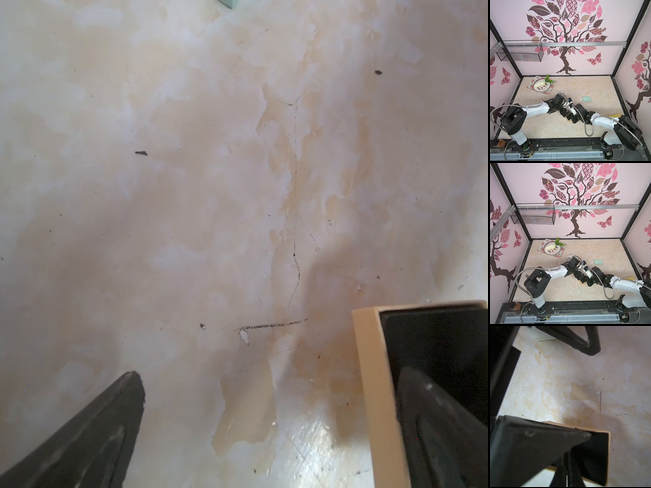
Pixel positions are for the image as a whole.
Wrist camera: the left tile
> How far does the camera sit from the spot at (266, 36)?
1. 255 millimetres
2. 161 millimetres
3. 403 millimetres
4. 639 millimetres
2. 161 millimetres
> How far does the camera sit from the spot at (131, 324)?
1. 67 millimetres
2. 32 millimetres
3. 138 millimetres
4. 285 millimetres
3. 138 millimetres
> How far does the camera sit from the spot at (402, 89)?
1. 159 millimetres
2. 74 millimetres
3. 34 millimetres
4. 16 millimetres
1. 159 millimetres
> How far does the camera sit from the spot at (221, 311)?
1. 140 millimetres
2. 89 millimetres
1. 140 millimetres
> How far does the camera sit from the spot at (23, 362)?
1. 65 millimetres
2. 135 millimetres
2. 135 millimetres
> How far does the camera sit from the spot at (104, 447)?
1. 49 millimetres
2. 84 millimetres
2. 84 millimetres
